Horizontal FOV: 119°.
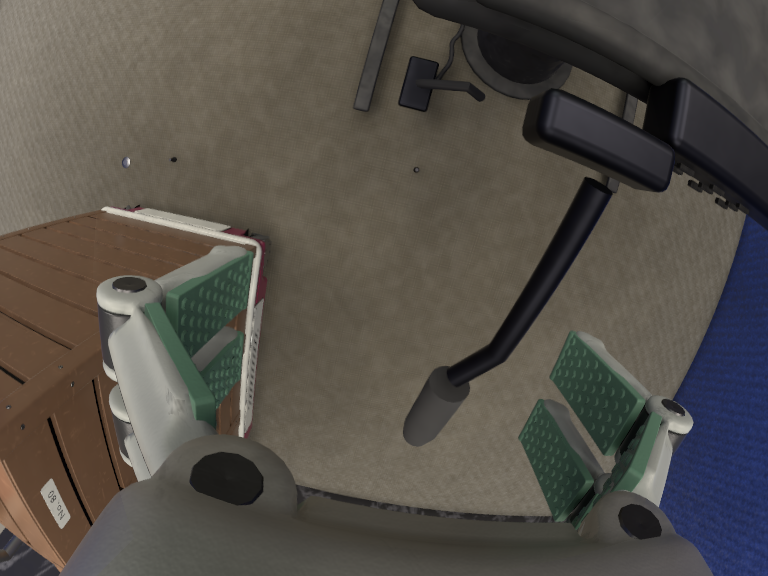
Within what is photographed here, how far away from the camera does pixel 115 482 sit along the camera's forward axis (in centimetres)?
35.0

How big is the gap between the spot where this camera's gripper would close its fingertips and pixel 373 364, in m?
0.98

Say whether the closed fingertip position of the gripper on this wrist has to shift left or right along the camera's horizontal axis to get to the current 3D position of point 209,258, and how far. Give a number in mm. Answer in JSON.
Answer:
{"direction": "left", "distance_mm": 56}

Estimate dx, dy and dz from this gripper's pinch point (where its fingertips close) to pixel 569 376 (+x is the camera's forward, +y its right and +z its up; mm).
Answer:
(-12, 58, -6)

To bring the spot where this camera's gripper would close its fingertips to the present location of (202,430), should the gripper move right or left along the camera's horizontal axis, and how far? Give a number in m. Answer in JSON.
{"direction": "left", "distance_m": 0.032}

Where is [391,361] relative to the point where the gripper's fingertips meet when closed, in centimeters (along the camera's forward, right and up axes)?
(95.0, 1.6, -19.2)

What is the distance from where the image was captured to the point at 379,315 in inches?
40.66

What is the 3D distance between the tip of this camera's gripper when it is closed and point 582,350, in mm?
62

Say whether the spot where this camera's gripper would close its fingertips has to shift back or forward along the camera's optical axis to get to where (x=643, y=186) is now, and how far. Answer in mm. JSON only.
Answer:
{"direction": "forward", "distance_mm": 37}

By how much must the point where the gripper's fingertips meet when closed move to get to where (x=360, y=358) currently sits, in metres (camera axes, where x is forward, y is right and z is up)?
(0.950, -0.075, -0.183)

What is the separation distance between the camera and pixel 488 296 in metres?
1.01

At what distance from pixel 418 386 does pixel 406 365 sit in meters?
0.08

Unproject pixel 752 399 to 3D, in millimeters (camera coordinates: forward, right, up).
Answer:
(736, 1198, -362)

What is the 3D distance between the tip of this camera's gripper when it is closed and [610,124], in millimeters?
152

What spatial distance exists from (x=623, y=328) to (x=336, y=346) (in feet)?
3.02

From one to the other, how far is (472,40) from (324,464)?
141.0cm

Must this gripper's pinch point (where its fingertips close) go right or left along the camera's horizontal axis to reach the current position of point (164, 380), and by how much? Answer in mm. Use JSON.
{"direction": "left", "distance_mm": 39}

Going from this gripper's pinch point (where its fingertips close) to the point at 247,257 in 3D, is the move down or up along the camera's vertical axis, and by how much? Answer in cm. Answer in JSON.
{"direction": "up", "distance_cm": 3.4}

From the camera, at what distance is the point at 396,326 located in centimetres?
104.2

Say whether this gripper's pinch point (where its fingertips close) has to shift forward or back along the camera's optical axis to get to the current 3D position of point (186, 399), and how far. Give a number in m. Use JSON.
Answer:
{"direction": "back", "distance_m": 0.080}
